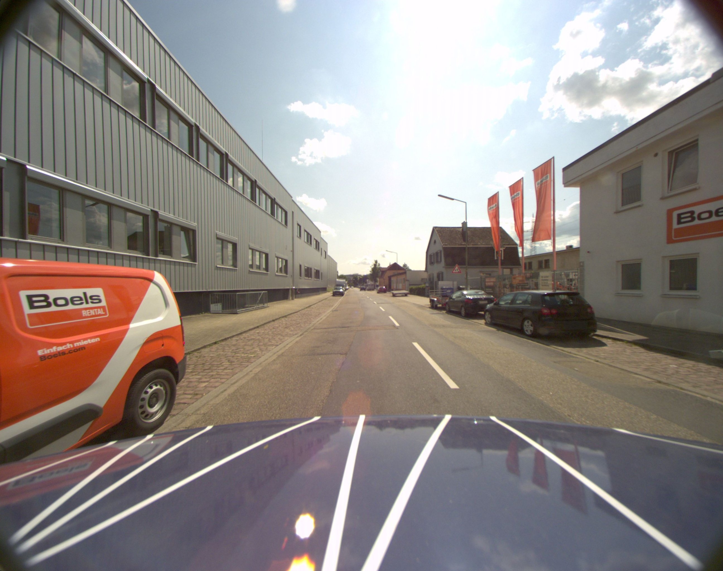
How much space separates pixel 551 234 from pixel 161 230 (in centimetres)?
1919

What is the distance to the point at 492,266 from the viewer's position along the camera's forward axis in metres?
34.3

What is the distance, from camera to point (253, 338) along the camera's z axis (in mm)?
8551

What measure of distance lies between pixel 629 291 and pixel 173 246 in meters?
17.1

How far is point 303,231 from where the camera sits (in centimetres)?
3202

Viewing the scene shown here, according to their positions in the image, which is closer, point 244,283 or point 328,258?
point 244,283

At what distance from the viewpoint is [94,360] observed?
2212 mm

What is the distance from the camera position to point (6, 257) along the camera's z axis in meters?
5.69

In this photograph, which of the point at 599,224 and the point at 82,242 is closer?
the point at 82,242

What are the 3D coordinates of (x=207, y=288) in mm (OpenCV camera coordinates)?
(-7923, 4, 12982)

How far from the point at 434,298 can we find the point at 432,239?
23.9m

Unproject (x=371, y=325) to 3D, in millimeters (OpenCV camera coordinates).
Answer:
(324, 1459, 10071)

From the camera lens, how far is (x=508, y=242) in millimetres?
34788

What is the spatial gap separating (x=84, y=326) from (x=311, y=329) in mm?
8430

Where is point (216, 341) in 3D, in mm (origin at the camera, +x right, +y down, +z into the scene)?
(-4347, 1593, 7538)

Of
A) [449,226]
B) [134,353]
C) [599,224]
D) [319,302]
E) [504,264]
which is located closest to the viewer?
[134,353]

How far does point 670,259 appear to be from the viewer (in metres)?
7.25

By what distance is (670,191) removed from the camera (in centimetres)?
731

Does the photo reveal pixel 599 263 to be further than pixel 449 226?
No

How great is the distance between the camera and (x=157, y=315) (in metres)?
3.03

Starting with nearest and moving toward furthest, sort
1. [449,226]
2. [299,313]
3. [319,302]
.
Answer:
[299,313] → [319,302] → [449,226]

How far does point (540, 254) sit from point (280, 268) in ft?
134

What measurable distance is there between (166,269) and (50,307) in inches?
387
